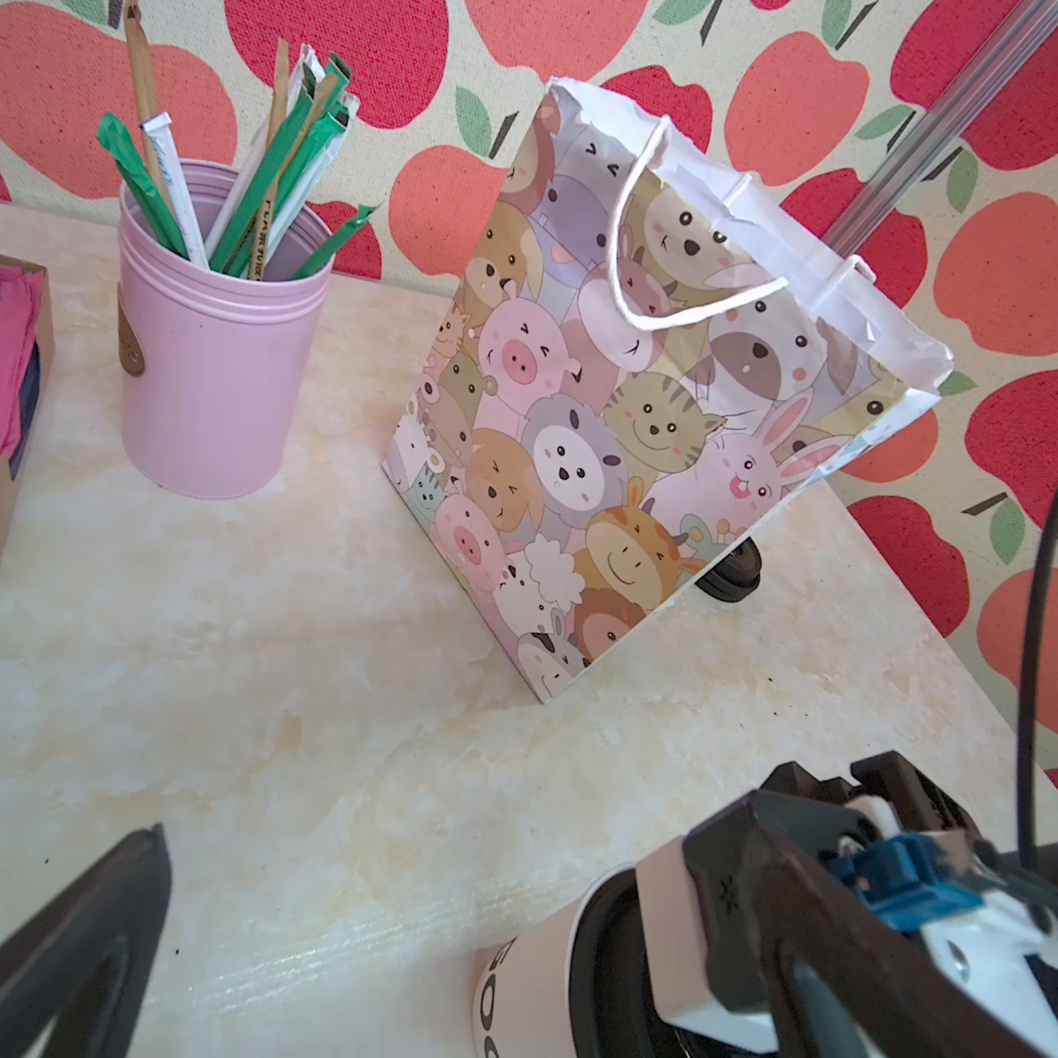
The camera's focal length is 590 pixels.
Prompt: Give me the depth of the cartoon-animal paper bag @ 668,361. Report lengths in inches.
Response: ~11.1 in

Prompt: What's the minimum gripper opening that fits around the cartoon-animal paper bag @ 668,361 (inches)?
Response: ~8.1 in

